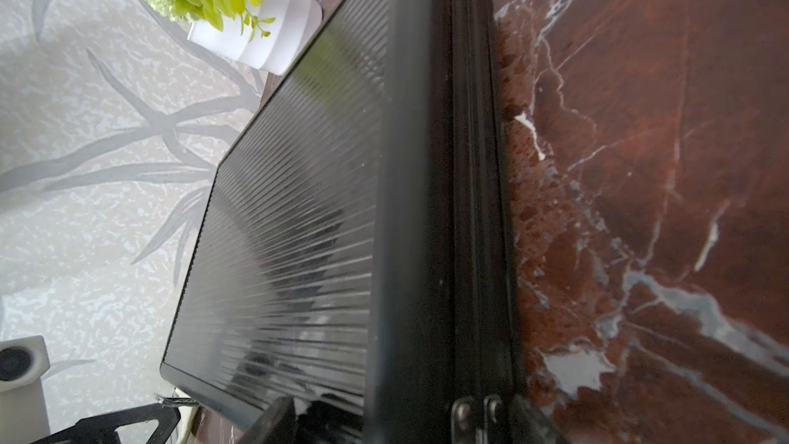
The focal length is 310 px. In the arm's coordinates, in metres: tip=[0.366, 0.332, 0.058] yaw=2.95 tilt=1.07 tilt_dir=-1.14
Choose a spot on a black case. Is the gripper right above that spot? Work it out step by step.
Black case: pixel (347, 304)
Spot straight below the gripper: (401, 411)
Offset right in the image ≈ -0.014 m
Offset up in the image ≈ 0.031 m
Image right, in the arm's axes = (cos(yaw), sin(yaw)) = (cos(2.95), sin(2.95)) = (-0.982, 0.190)
Image up, in the arm's axes = (-sin(yaw), cos(yaw)) = (-0.190, -0.982)
Move = offset right · image right + offset up · image up = -0.014 · (-0.982, 0.190) + 0.031 · (-0.190, -0.982) = (0.008, -0.033) m
Goal = tip + move = (0.366, 0.332) + (0.008, -0.033) = (0.374, 0.299) m
Distance to move = √(0.008² + (-0.033)²) = 0.034 m
Lined up (within 0.02 m)? 0.034 ≥ 0.02, so no
